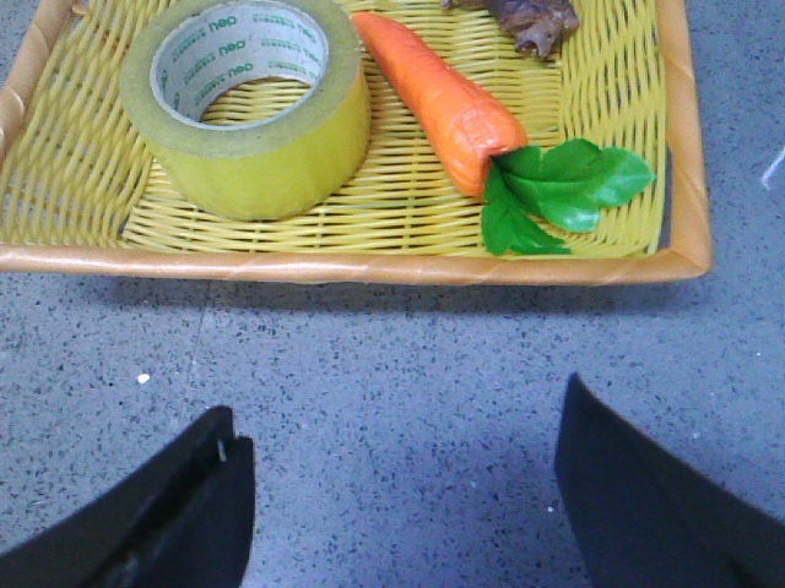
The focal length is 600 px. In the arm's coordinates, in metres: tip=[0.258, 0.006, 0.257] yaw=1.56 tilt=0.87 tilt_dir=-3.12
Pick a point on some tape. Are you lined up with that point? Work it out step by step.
Tape: pixel (268, 168)
Going straight down, the gripper lands at: (419, 535)
Gap right in the picture ≈ -0.059 m
Gap up in the picture ≈ 0.141 m
Picture right, in the arm's axes = (cos(yaw), sin(yaw)) = (cos(1.56), sin(1.56)) = (0.011, 1.000)
Picture up, in the arm's axes = (-sin(yaw), cos(yaw)) = (-1.000, 0.011)
Move = gap right · picture right + gap up · picture up = -0.059 · (0.011, 1.000) + 0.141 · (-1.000, 0.011) = (-0.142, -0.057) m
Goal = tip + move = (0.258, 0.006) + (-0.142, -0.057) = (0.116, -0.051) m
Distance to move = √((-0.142)² + (-0.057)²) = 0.153 m
Lined up (within 0.02 m)? 0.153 ≥ 0.02, so no
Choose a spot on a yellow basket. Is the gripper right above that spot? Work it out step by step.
Yellow basket: pixel (91, 207)
Going straight down, the gripper lands at: (419, 535)
Gap right in the picture ≈ -0.147 m
Gap up in the picture ≈ 0.139 m
Picture right, in the arm's axes = (cos(yaw), sin(yaw)) = (cos(1.56), sin(1.56)) = (0.011, 1.000)
Picture up, in the arm's axes = (-sin(yaw), cos(yaw)) = (-1.000, 0.011)
Move = gap right · picture right + gap up · picture up = -0.147 · (0.011, 1.000) + 0.139 · (-1.000, 0.011) = (-0.141, -0.145) m
Goal = tip + move = (0.258, 0.006) + (-0.141, -0.145) = (0.117, -0.139) m
Distance to move = √((-0.141)² + (-0.145)²) = 0.202 m
Lined up (within 0.02 m)? 0.202 ≥ 0.02, so no
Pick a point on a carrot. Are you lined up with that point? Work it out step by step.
Carrot: pixel (470, 128)
Going straight down, the gripper lands at: (419, 535)
Gap right in the picture ≈ 0.029 m
Gap up in the picture ≈ 0.163 m
Picture right, in the arm's axes = (cos(yaw), sin(yaw)) = (cos(1.56), sin(1.56)) = (0.011, 1.000)
Picture up, in the arm's axes = (-sin(yaw), cos(yaw)) = (-1.000, 0.011)
Move = gap right · picture right + gap up · picture up = 0.029 · (0.011, 1.000) + 0.163 · (-1.000, 0.011) = (-0.163, 0.031) m
Goal = tip + move = (0.258, 0.006) + (-0.163, 0.031) = (0.095, 0.037) m
Distance to move = √((-0.163)² + 0.031²) = 0.166 m
Lined up (within 0.02 m)? 0.166 ≥ 0.02, so no
